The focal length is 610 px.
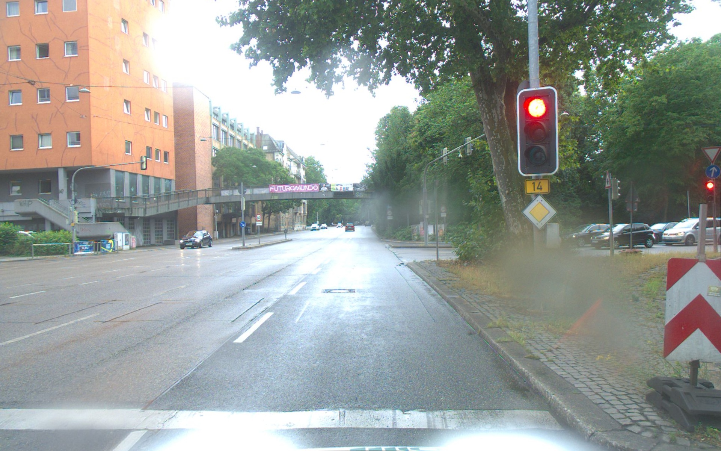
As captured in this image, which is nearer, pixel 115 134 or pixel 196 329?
pixel 196 329

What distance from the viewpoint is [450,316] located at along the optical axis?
10297 mm

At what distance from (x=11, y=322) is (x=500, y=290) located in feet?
29.9

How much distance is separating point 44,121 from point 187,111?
918 inches

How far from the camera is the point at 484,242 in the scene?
2119 cm

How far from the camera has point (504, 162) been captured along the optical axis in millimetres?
22439

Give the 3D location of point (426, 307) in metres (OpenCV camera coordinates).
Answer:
(1.13, 1.53, 11.32)

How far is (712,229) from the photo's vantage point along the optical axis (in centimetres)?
3809

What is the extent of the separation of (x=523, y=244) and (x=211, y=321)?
14.7 metres

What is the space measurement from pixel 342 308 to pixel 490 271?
7009mm

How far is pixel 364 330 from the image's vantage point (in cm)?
902

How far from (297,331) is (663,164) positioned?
53.4m

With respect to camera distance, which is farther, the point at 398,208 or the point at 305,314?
the point at 398,208

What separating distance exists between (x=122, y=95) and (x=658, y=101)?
5149cm

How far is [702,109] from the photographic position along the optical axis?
54836mm

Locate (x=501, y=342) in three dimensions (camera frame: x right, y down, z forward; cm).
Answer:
(171, 145, 767)

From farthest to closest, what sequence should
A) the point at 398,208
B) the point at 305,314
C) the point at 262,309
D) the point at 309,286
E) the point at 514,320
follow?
the point at 398,208 → the point at 309,286 → the point at 262,309 → the point at 305,314 → the point at 514,320

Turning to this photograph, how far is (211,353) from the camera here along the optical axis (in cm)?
731

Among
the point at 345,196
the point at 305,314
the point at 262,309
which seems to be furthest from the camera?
the point at 345,196

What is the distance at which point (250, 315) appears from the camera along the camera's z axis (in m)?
10.5

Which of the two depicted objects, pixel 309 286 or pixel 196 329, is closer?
pixel 196 329

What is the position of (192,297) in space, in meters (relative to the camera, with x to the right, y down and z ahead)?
(-3.88, 1.61, 13.57)

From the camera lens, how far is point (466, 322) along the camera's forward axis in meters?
9.60
